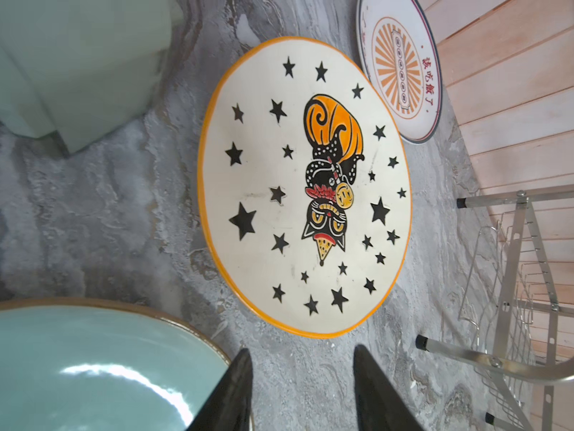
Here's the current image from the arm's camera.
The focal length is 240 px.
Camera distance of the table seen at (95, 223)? 0.131 meters
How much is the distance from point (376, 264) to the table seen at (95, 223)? 0.216 meters
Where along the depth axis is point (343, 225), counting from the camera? 0.218 meters
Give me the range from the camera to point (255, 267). 0.161 meters
